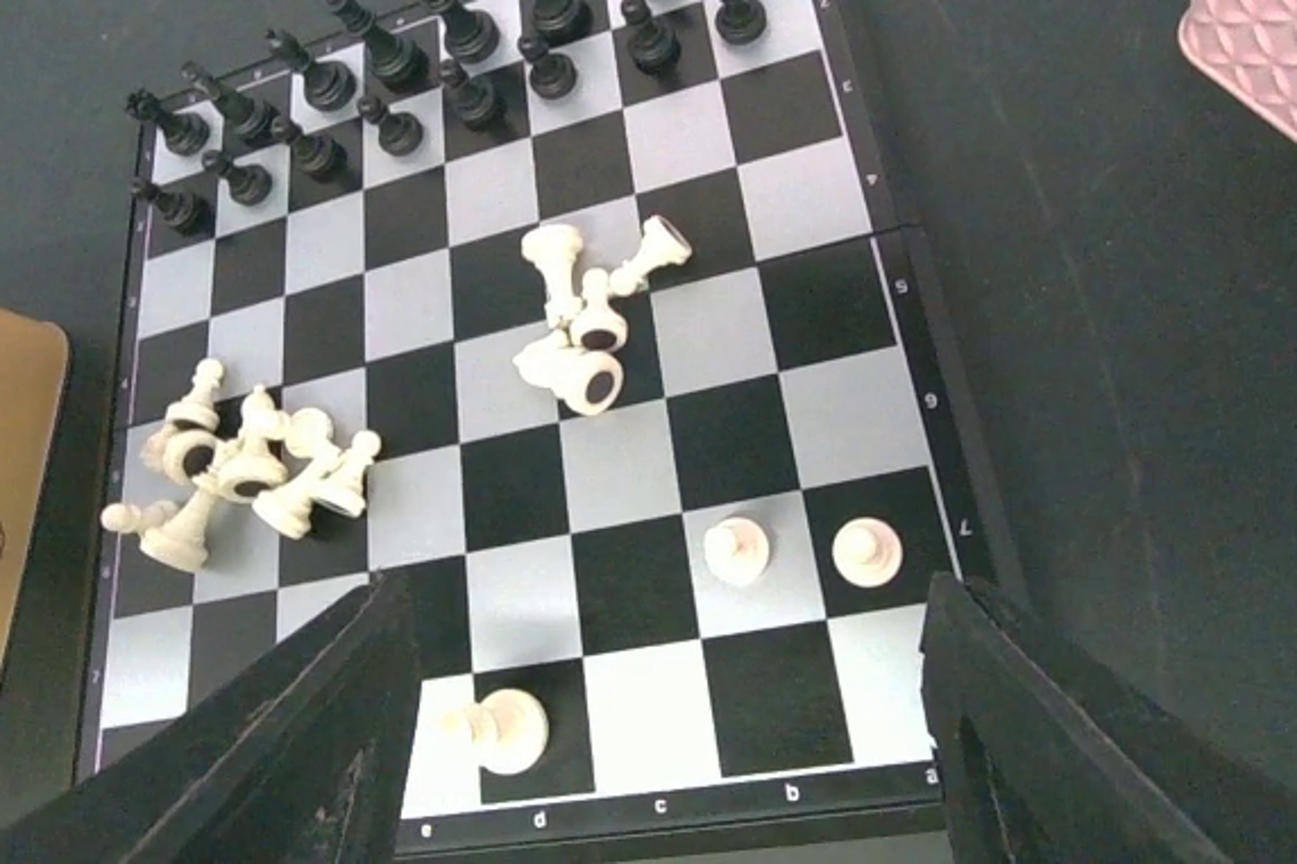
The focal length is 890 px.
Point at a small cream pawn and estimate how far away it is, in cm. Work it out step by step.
Position in the image: (867, 545)
Opposite edges: (833, 552), (901, 552)
Span in the image = 901 - 833 = 68 px
Physical span ≈ 1.6 cm
Distance = focal length × physical span / span in the image = 890 × 1.6 / 68 = 20.9 cm
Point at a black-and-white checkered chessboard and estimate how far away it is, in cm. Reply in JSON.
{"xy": [373, 295], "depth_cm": 28.6}
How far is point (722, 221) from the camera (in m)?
0.256
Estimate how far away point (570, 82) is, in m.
0.286
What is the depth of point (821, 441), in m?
0.226
